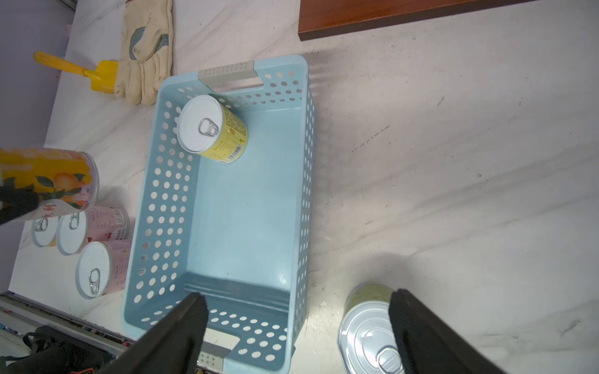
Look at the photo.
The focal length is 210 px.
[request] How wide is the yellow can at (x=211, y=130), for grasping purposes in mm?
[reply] 67 mm
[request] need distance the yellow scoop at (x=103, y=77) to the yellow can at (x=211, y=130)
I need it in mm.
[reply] 397 mm
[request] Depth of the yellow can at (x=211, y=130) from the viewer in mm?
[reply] 271 mm
